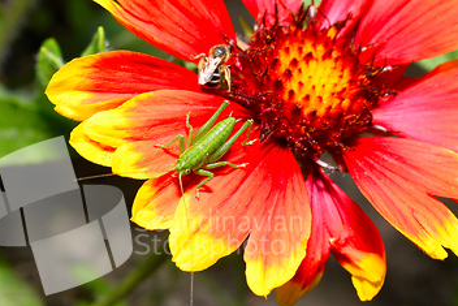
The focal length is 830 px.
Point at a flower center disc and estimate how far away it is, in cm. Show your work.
Location: (306, 86)
Opposite edges: (238, 52), (371, 119)
Apparent size = √((371 − 238)² + (119 − 52)²) = 149 px
Actual size ≈ 2.1 cm
Depth = focal length × actual size ÷ apparent size = 830 × 2.1 ÷ 149 = 11.7 cm
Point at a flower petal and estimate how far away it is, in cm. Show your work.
Location: (152, 129)
Opposite edges: (104, 145), (233, 103)
Apparent size = √((233 − 104)² + (145 − 103)²) = 136 px
Actual size ≈ 1.7 cm
Depth = focal length × actual size ÷ apparent size = 830 × 1.7 ÷ 136 = 10.4 cm
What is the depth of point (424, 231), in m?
0.107
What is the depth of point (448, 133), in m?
0.117
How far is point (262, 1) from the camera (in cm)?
12.3
